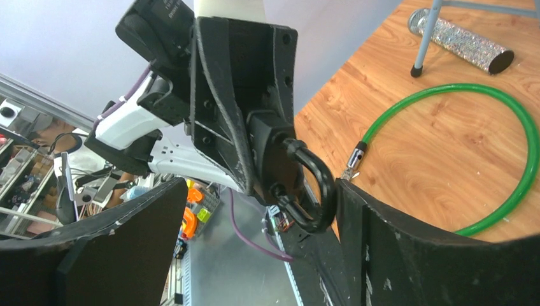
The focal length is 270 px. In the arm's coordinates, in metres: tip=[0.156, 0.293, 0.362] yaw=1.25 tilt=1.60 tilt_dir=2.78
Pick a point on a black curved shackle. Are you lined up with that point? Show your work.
Black curved shackle: pixel (316, 223)
Going straight down, the gripper lands at: (296, 207)
Gap right in the image ≈ 0.015 m
Gap up in the image ≈ -0.018 m
Image right, in the arm's axes = (cos(yaw), sin(yaw)) = (cos(1.25), sin(1.25)) = (0.315, 0.949)
Image up, in the arm's axes = (-sin(yaw), cos(yaw)) = (-0.949, 0.315)
Move = gap right × image right + gap up × image up = 0.015 × (0.315, 0.949) + (-0.018) × (-0.949, 0.315) = (0.022, 0.009) m
Target = tip + move = (0.156, 0.293) + (0.022, 0.009) = (0.178, 0.302) m
Length of the move = √(0.022² + 0.009²) = 0.024 m
Lined up (within 0.02 m)? 0.024 ≥ 0.02, so no
